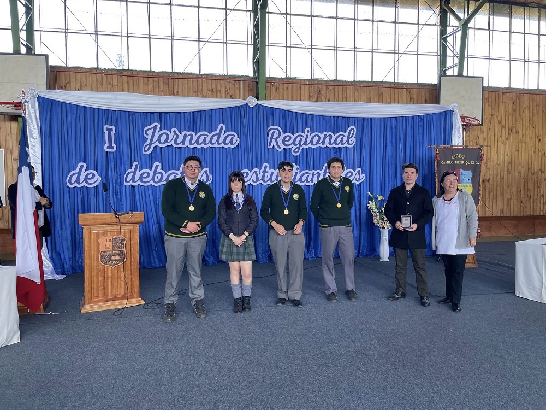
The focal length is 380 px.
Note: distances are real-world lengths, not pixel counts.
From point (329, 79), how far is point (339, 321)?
560cm

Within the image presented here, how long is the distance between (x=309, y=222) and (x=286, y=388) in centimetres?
417

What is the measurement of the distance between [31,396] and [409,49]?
8.65 metres

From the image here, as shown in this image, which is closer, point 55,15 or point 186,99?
point 186,99

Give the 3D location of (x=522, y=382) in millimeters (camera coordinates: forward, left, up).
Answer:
(2301, -1521, -1079)

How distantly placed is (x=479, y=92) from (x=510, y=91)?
1245mm

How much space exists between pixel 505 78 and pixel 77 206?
29.8ft

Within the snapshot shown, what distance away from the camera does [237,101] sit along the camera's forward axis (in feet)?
19.4

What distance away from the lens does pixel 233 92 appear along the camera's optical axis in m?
7.21

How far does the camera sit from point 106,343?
2904 mm

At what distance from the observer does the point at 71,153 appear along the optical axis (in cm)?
535

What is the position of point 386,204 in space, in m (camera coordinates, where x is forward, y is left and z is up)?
(4.08, -1.22, 0.00)

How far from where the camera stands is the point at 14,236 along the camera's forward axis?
4.22 meters

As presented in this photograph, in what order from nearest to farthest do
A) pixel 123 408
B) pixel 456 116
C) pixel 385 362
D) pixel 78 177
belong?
pixel 123 408 < pixel 385 362 < pixel 78 177 < pixel 456 116

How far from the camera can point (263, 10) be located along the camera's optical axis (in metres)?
6.84

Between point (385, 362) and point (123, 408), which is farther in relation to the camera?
point (385, 362)

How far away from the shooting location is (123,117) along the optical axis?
552 centimetres

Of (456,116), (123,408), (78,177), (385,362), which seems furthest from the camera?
(456,116)

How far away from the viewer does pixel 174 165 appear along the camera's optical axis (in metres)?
5.78

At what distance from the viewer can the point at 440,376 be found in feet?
7.77

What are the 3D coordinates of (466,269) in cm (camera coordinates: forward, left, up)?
(546, -279, -93)

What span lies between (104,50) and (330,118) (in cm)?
436
